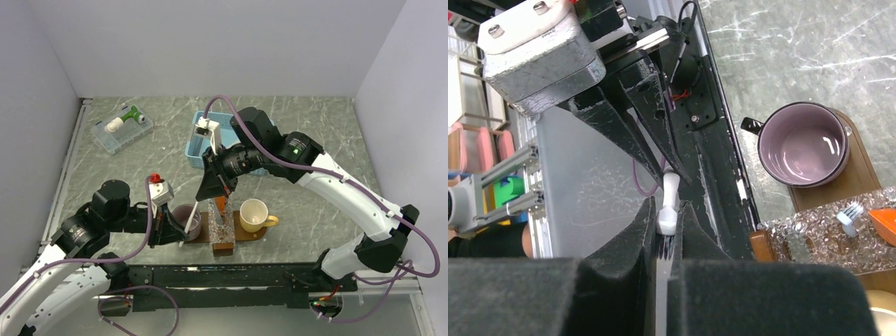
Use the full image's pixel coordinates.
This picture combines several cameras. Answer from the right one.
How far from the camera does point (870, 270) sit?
29.1 centimetres

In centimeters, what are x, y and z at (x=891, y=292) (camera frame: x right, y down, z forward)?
(24.4, 13.8, 32.6)

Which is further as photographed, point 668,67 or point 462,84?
point 462,84

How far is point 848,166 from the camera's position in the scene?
36.0 cm

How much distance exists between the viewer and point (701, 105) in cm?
50.6

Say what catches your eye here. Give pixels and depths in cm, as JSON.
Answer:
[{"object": "tray", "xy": [870, 179], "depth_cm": 34.6}]

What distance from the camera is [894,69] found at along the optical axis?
14.14 inches

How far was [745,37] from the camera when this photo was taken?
1.562ft

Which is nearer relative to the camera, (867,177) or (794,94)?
(867,177)

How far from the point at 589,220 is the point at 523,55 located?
0.571 m

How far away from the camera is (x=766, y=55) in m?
0.454

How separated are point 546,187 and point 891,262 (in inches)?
27.47

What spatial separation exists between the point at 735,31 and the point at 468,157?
2.290 metres

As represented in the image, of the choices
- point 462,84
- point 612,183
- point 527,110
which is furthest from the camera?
point 462,84

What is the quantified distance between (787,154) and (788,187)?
4.5cm

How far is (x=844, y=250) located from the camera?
0.306 meters

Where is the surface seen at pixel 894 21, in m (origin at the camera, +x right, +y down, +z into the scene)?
(0.275, -0.180, 0.362)

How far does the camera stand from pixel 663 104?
0.201 m
